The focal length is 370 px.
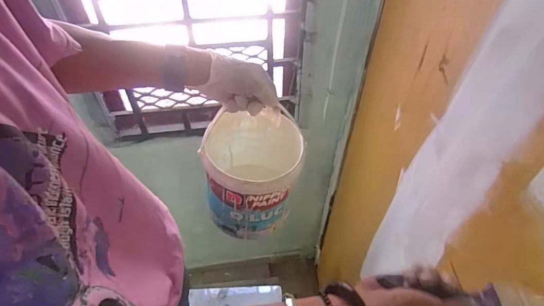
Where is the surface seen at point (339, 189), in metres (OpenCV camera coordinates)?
(0.273, 0.148, 1.471)

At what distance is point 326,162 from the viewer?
56.14 inches

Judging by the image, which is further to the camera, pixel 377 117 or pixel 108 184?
pixel 377 117

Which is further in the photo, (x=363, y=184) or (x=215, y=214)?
(x=363, y=184)

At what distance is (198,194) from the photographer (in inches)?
56.56

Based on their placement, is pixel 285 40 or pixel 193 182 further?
pixel 193 182

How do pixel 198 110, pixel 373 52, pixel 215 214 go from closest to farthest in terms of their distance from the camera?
pixel 215 214, pixel 373 52, pixel 198 110

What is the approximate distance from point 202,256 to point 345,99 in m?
1.106

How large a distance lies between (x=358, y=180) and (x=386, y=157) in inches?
6.23

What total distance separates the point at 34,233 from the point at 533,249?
48.7 cm

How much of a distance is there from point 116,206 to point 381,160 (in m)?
1.102

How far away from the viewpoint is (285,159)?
0.788 metres

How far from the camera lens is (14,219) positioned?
20.7cm

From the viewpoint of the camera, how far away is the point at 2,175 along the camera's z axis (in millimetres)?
206

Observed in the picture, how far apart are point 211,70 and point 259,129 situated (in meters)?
0.281

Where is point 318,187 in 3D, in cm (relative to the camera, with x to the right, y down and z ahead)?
(19.2, 14.6, 152.1)

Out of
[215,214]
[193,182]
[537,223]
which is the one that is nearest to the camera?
[537,223]

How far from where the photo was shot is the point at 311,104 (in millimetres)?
1149

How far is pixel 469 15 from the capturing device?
1.766ft

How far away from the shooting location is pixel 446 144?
0.581 meters

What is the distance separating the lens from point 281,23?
0.955 meters

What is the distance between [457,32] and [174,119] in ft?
2.789

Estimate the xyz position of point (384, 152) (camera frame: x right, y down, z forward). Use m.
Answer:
(0.395, -0.002, 1.283)
